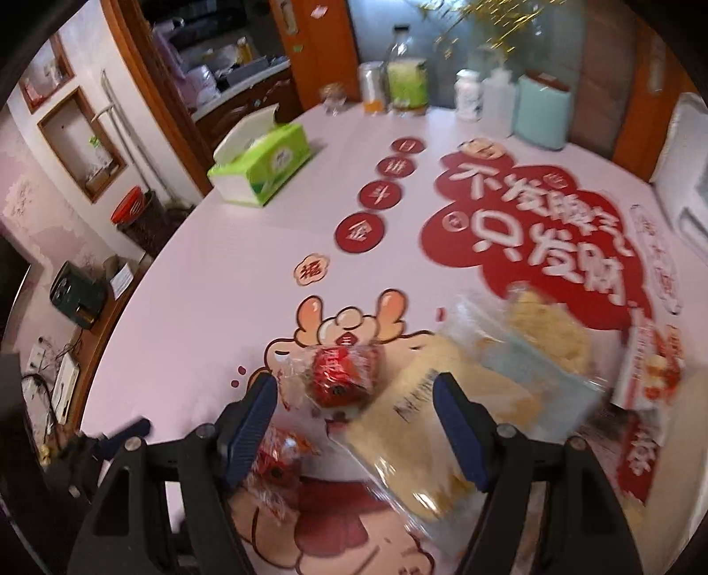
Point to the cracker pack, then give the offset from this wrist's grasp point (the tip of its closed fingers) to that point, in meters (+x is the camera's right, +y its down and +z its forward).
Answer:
[413, 435], offset (0.035, 0.044, 0.021)

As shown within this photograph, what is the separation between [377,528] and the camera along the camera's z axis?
5.83 inches

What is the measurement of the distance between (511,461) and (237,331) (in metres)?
0.250

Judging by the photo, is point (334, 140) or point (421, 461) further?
point (334, 140)

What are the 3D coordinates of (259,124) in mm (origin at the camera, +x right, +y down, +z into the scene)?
(-135, -256, 306)

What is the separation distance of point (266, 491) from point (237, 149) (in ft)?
1.262

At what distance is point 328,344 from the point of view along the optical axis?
0.227 m

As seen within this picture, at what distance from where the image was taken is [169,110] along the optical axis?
0.640 m

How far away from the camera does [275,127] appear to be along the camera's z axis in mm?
329

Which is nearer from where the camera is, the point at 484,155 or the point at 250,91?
the point at 484,155

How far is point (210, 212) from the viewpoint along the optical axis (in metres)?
0.364

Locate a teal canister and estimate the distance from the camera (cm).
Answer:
(542,115), 27.8 cm

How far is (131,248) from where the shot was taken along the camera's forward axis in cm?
100.8

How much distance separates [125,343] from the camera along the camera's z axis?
0.273m

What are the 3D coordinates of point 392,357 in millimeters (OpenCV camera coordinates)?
(30, 42, 213)

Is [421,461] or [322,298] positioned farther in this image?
[322,298]

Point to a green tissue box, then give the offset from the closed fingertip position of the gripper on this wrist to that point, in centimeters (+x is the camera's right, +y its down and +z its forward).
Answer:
(261, 168), offset (-12.2, -21.4, 17.6)

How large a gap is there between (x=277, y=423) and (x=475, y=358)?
0.160 m

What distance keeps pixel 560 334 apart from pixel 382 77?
1.636 ft

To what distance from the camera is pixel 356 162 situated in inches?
13.96
